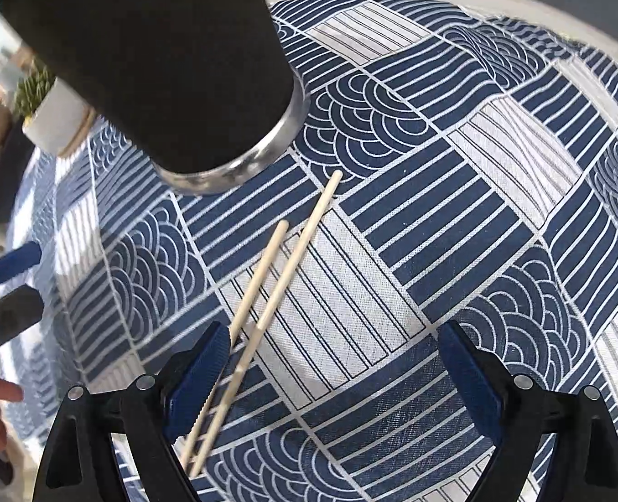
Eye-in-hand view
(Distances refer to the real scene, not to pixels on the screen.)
Input: I'm wondering how far pixel (466,398) is from pixel (343,205).
Output: roughly 103 mm
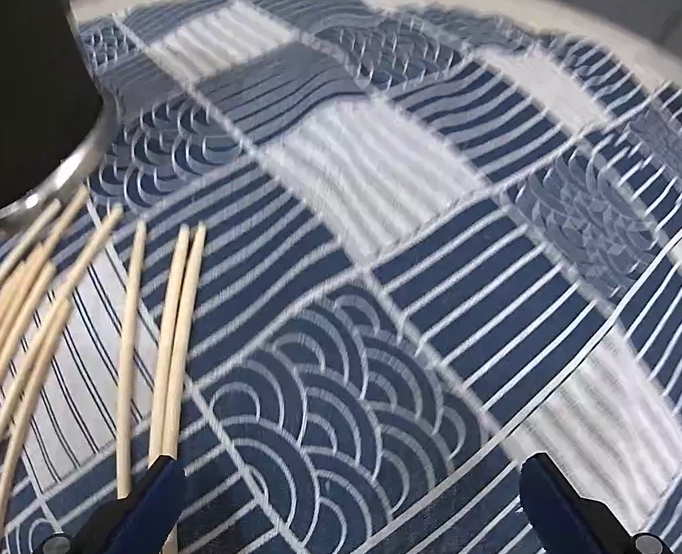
Input: I'm wondering how far pixel (432,524) is from pixel (308,437).
Output: roughly 49 mm
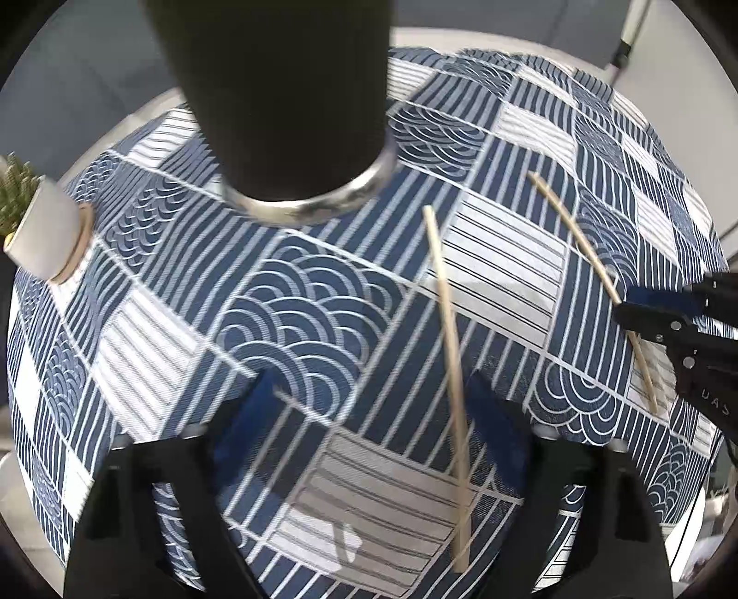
Input: I'm wondering how far pixel (501,334) is from pixel (560,220).
Output: roughly 97 mm
